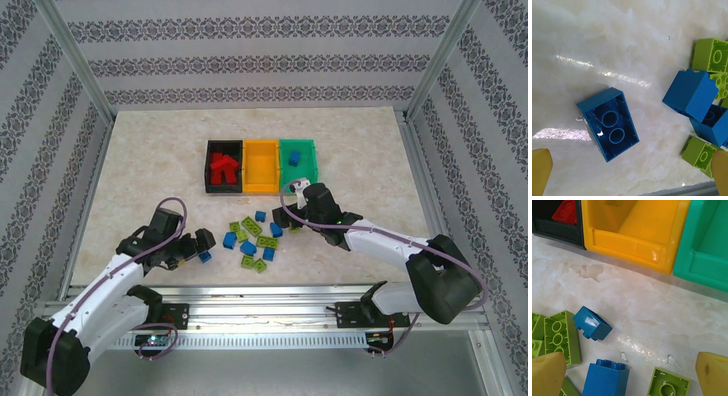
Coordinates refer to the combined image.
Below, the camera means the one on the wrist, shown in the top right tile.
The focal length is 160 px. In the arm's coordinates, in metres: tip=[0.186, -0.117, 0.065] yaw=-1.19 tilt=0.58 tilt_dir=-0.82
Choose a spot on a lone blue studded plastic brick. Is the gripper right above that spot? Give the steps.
Lone blue studded plastic brick: pixel (608, 123)
Spot straight below the gripper: (604, 131)
Offset right in the image: about 0.002 m
Offset up in the image: about 0.008 m
Image right, in the arm's axes = (cos(yaw), sin(yaw)) = (cos(-1.19), sin(-1.19)) = (0.372, -0.928)
Image up, in the arm's axes = (-sin(yaw), cos(yaw)) = (0.928, 0.372)
Move = offset right * image right + offset up * image up = 0.002 * (0.372, -0.928) + 0.008 * (0.928, 0.372) = (0.008, 0.001) m
Goal = tip + move = (0.186, -0.117) + (0.008, 0.001) = (0.194, -0.116) m
Length of the move = sqrt(0.008^2 + 0.001^2) = 0.008 m
Lined up (within 0.02 m)? 0.008 < 0.02, so yes
